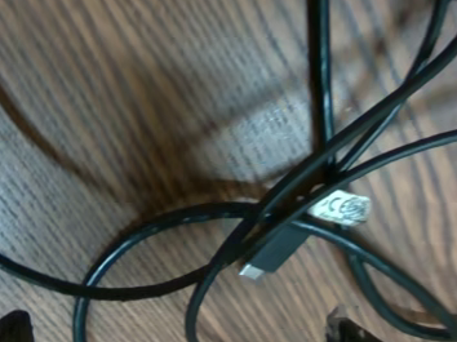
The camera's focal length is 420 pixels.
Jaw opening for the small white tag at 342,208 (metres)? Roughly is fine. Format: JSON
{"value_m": 0.01}
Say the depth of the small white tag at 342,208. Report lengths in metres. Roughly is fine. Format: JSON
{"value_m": 0.14}
